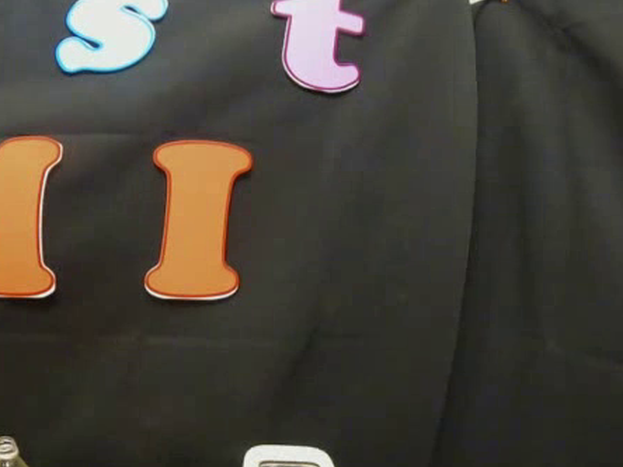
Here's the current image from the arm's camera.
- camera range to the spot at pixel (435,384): 0.758 m.
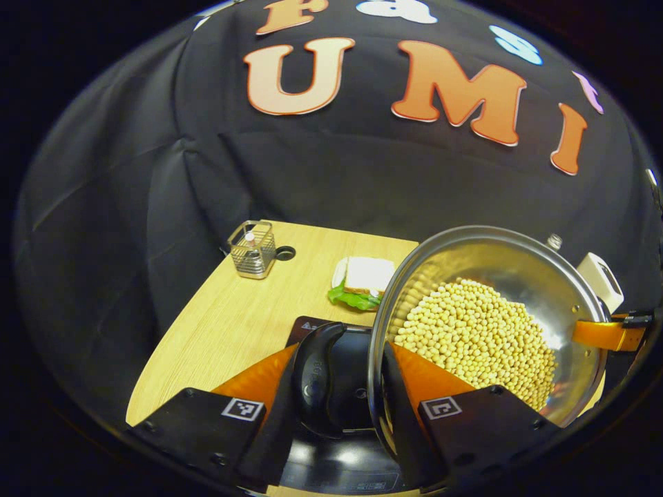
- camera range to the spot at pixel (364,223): 0.649 m.
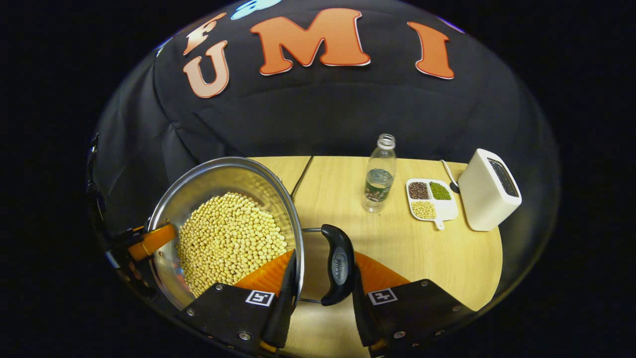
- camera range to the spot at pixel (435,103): 0.314 m.
